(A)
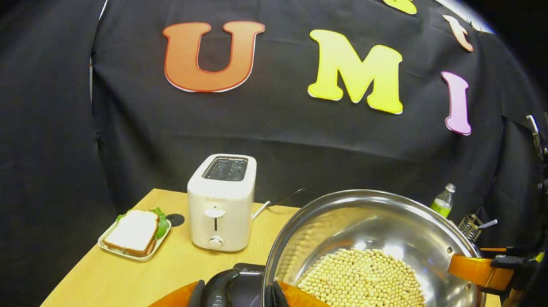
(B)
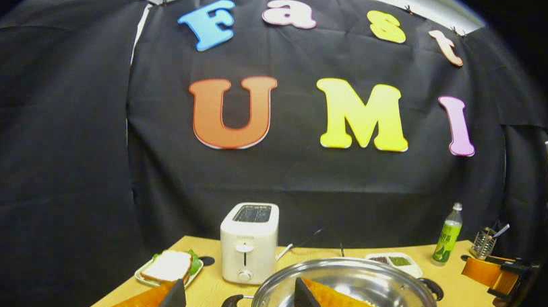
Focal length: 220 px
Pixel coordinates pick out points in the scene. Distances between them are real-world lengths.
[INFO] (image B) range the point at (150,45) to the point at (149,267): 98.4 cm
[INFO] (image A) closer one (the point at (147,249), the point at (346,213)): the point at (346,213)
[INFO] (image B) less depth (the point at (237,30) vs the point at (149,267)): the point at (149,267)
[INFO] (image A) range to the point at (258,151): 64.6 cm
